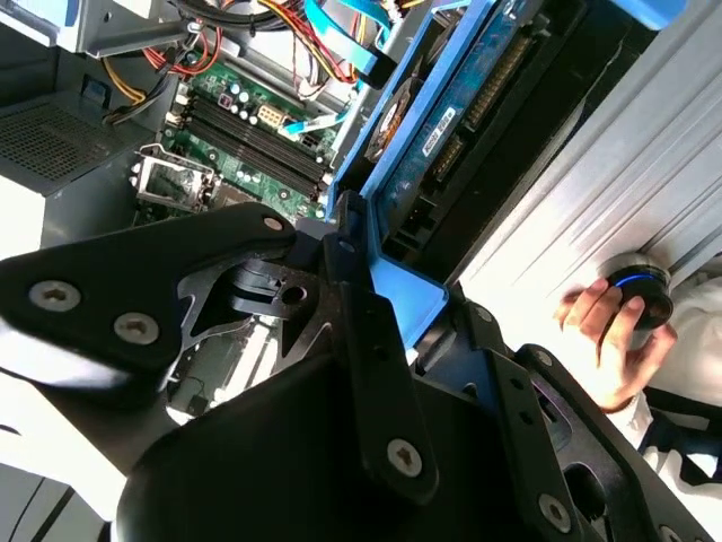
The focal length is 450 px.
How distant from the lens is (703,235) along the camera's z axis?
422 mm

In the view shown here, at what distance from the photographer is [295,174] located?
1.361 feet

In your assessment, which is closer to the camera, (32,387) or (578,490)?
(32,387)

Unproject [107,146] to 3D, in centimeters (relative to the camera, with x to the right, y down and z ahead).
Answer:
(-21.3, -10.4, 37.4)

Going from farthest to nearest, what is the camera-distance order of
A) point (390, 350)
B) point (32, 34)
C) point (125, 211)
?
1. point (125, 211)
2. point (32, 34)
3. point (390, 350)

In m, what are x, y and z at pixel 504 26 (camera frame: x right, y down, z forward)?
(0.040, -0.067, 0.122)

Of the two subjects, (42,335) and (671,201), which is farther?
(671,201)

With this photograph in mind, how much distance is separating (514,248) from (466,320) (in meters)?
0.360

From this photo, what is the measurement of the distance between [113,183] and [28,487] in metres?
1.280

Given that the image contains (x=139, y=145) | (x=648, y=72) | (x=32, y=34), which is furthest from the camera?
(x=139, y=145)

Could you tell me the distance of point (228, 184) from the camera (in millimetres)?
434

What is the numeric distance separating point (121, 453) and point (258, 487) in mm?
20

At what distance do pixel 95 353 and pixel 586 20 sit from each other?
132mm

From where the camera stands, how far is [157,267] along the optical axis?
0.263 ft

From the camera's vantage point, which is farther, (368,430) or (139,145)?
(139,145)

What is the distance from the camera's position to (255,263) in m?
0.103

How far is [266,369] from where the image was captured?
1.593ft

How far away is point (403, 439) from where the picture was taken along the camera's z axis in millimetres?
67

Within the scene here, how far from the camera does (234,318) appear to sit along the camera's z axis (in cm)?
10.6

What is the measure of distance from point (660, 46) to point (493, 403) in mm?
390

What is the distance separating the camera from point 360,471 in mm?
61

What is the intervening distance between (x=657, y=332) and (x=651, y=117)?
203 millimetres

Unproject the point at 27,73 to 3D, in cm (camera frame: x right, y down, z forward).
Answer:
(-27.8, -16.4, 37.0)
